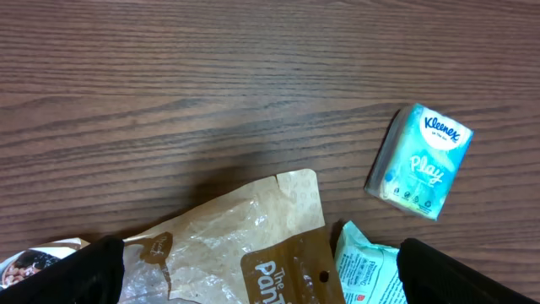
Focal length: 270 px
**how should u move the fingers to reach the teal-and-white wipes packet at (366, 260) (side, height, depth)
Use m. Answer in JSON. Count right and up and forward as positive.**
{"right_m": 0.07, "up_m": -0.08, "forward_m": 0.07}

**right shift needed to reach the pale blue Kleenex pack at (428, 139)? Answer in JSON.**
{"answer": true}

**How far ahead of your fingertips is the pale blue Kleenex pack at (428, 139), counting only the way the gripper faces? Use m. Answer in JSON.**
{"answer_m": 0.11}

